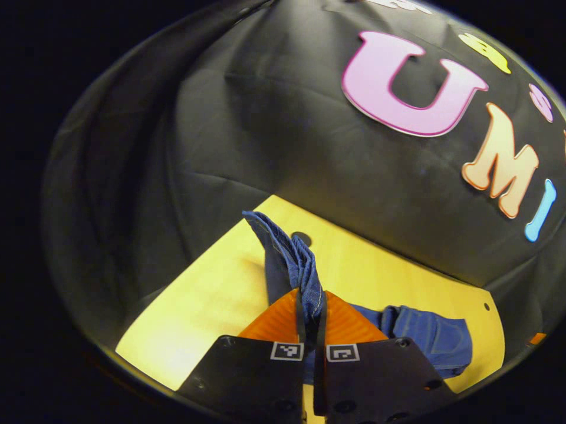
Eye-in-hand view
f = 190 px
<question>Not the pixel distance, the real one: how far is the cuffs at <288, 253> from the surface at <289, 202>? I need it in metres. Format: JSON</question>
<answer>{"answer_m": 0.404}</answer>
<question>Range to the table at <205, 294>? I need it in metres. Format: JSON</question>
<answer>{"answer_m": 0.252}</answer>
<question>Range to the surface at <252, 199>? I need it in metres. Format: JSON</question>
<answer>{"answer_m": 0.606}</answer>
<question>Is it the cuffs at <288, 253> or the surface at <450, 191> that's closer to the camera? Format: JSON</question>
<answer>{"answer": "cuffs at <288, 253>"}</answer>
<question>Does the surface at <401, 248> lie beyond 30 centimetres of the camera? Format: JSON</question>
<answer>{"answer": true}</answer>
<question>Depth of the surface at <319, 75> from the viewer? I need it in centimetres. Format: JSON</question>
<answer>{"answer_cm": 32.5}</answer>
